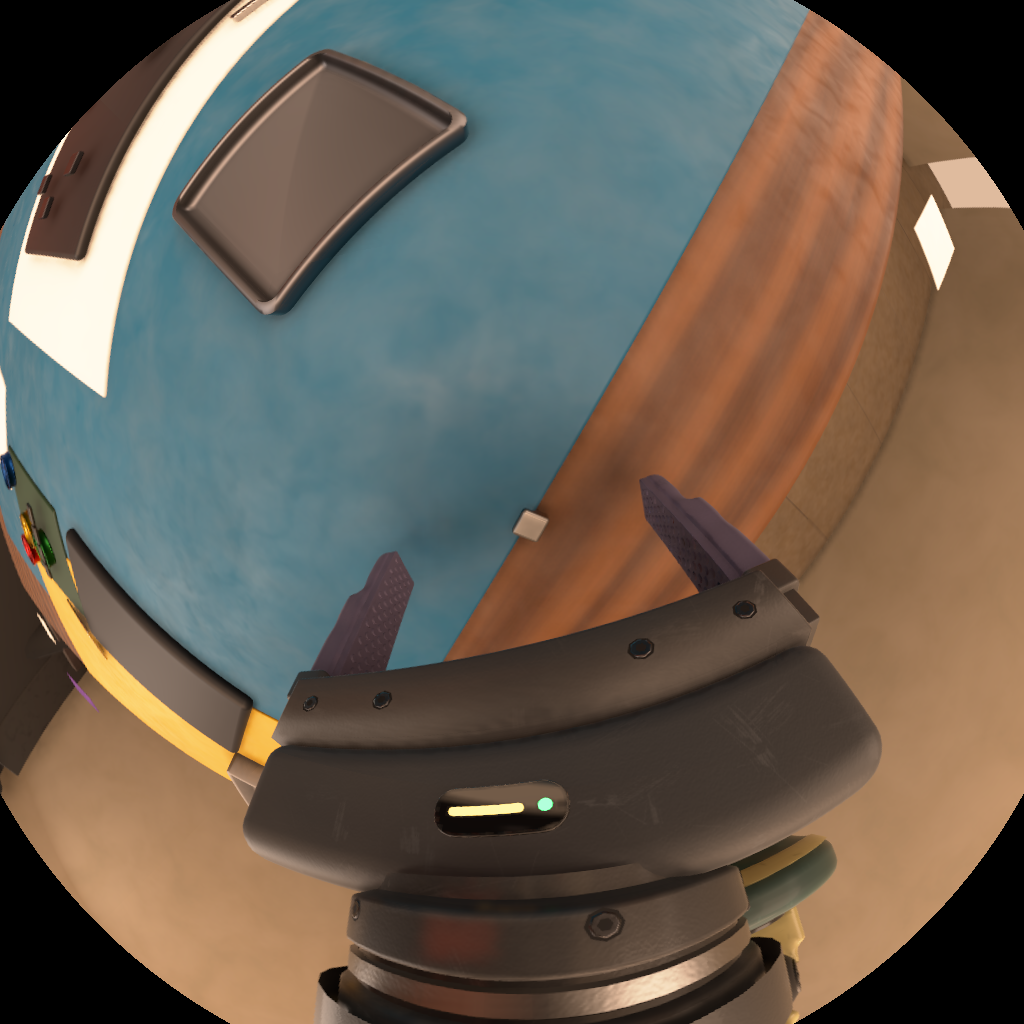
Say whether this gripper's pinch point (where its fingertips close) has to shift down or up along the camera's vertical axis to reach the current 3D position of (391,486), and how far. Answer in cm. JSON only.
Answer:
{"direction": "up", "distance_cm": 2.3}

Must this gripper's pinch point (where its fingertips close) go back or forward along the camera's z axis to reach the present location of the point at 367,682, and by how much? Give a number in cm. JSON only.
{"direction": "back", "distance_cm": 8.7}

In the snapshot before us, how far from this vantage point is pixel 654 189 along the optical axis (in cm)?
10.4

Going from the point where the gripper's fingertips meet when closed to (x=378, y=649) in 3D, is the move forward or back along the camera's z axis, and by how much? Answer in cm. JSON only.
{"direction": "back", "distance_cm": 3.9}

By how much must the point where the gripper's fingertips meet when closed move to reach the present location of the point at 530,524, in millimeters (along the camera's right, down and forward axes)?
(6, -4, 21)

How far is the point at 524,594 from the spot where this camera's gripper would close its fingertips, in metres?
0.063

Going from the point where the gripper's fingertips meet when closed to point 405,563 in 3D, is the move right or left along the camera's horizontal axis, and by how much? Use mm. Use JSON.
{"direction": "left", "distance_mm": 62}

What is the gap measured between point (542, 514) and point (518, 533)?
1.5 centimetres

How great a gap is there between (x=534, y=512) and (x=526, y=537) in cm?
1.4

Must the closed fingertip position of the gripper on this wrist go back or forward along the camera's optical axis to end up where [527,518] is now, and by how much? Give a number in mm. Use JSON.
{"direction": "forward", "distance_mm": 19}

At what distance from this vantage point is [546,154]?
98mm

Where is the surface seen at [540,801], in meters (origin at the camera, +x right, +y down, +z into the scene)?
(0.004, 0.038, 0.035)

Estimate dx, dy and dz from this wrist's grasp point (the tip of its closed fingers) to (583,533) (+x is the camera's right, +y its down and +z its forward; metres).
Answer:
(0.035, 0.001, 0.033)

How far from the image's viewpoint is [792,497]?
0.971 m

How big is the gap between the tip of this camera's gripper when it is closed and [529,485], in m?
0.028

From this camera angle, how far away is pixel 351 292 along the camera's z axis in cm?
12.5

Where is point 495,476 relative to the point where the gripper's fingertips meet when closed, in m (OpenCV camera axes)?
(-0.011, -0.027, 0.013)

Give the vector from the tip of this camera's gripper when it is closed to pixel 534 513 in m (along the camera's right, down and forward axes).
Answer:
(0.008, -0.009, 0.019)

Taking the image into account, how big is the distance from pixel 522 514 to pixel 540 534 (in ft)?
0.047

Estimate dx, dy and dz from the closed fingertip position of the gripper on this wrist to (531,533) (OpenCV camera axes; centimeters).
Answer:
(0.6, 0.1, 2.3)
